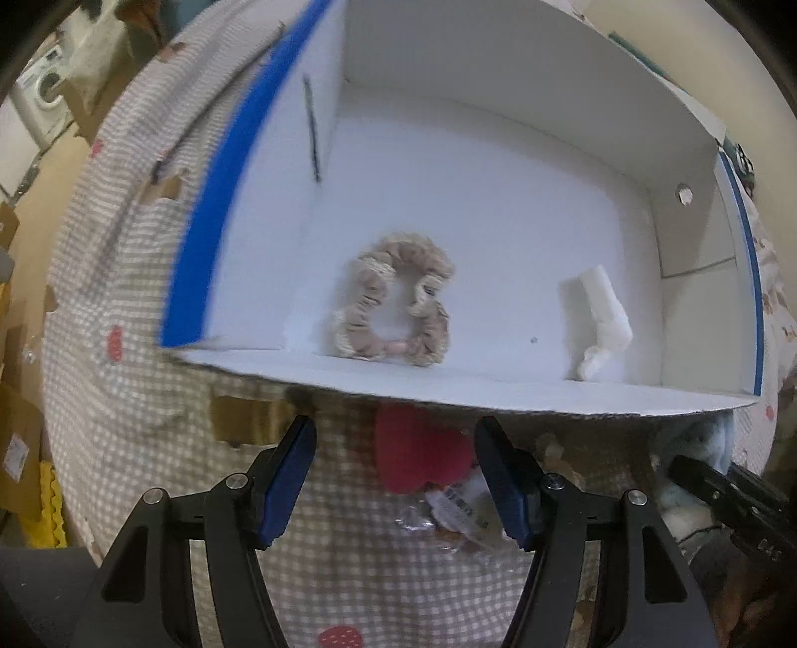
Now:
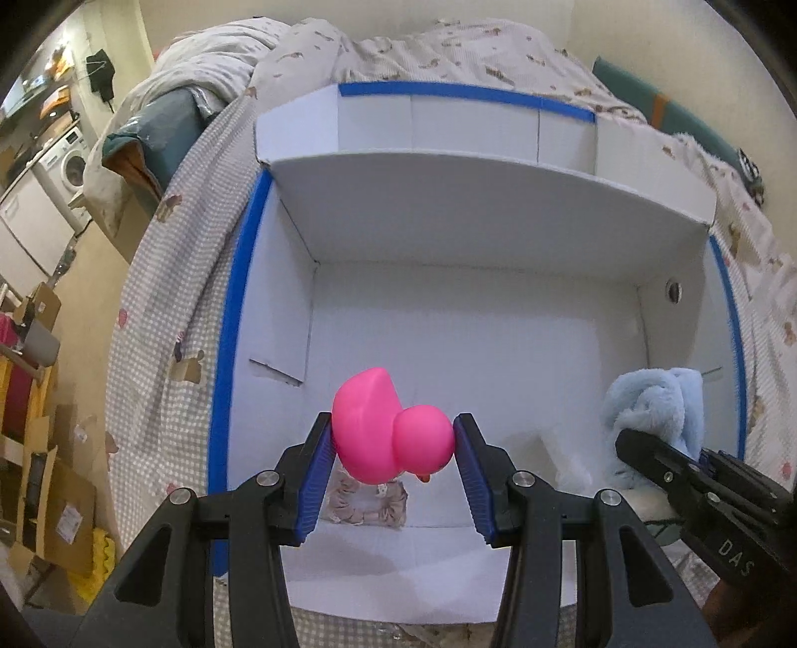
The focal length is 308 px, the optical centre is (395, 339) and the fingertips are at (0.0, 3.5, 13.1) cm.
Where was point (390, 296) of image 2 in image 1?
[422, 122]
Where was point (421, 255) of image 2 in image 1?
[459, 94]
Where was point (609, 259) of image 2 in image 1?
[631, 146]
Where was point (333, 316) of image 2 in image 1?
[361, 130]
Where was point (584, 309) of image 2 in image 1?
[603, 186]
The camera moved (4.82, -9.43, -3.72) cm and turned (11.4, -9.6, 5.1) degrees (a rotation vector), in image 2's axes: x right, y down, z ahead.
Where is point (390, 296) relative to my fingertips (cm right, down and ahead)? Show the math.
Same point in image 1: (422, 122)
Lens distortion: too large to triangulate
Depth by eye ≈ 25.0 cm
Right of the camera = (x − centre x) × depth ÷ focal length = (390 − 395) × 25.0 ÷ 308 = -0.4 cm
Down from the camera = (y − centre y) × depth ÷ focal length = (296 − 339) × 25.0 ÷ 308 = -3.5 cm
From the fingertips = (right, down, depth) − fingertips = (-0.4, -3.5, 25.0) − (0.0, 3.5, 13.1) = (-0.4, -7.0, 11.9) cm
Between the fingers? no
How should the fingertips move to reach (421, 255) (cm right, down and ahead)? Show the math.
Same point in image 1: (459, 94)
Lens distortion: too large to triangulate
Depth by eye ≈ 24.3 cm
Right of the camera ≈ 2.2 cm
Down from the camera ≈ -6.8 cm
From the fingertips = (right, down, depth) − fingertips = (2.2, -6.8, 24.3) − (0.0, 3.5, 13.1) = (2.2, -10.3, 11.2) cm
Between the fingers? no
